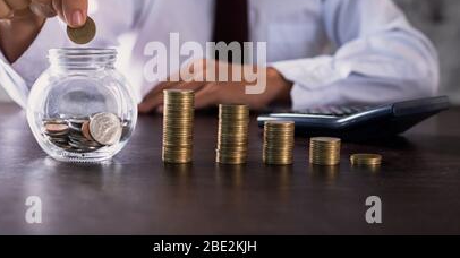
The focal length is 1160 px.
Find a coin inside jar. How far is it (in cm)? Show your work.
Position in the image: (105, 128)
Opposite edges: (92, 117), (118, 139)
Size in the image = √((118 − 92)² + (139 − 117)²) = 34 px
Physical size ≈ 2.4 cm
Depth = focal length × physical size ÷ size in the image = 1160 × 2.4 ÷ 34 = 81.9 cm
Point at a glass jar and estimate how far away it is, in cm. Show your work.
Position in the image: (82, 105)
Opposite edges: (81, 48), (83, 161)
Size in the image = √((83 − 81)² + (161 − 48)²) = 113 px
Physical size ≈ 8.0 cm
Depth = focal length × physical size ÷ size in the image = 1160 × 8.0 ÷ 113 = 82.1 cm
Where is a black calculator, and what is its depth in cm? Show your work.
Position in the image: (359, 119)
Opposite edges: (260, 123), (448, 108)
Size in the image = √((448 − 260)² + (123 − 108)²) = 189 px
Physical size ≈ 14.7 cm
Depth = focal length × physical size ÷ size in the image = 1160 × 14.7 ÷ 189 = 90.2 cm
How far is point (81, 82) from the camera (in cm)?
82.5
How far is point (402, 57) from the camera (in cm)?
132.7
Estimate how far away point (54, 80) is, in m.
0.825
